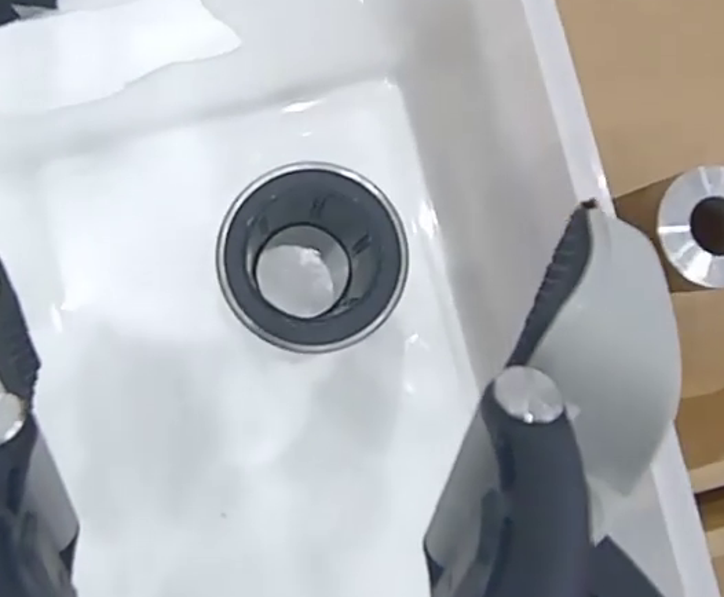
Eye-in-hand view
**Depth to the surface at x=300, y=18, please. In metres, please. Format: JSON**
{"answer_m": 0.188}

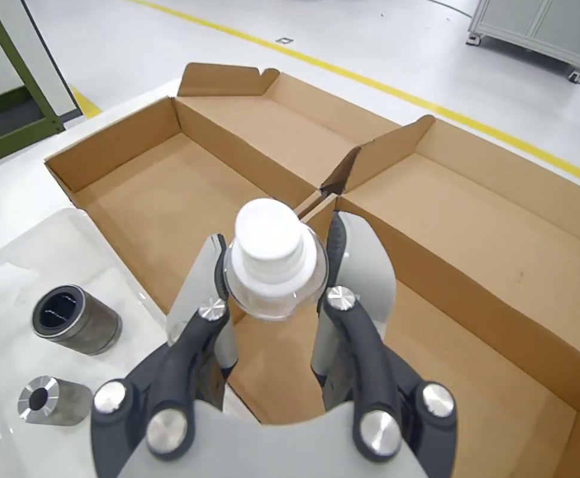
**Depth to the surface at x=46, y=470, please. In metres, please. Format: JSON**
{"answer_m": 0.235}

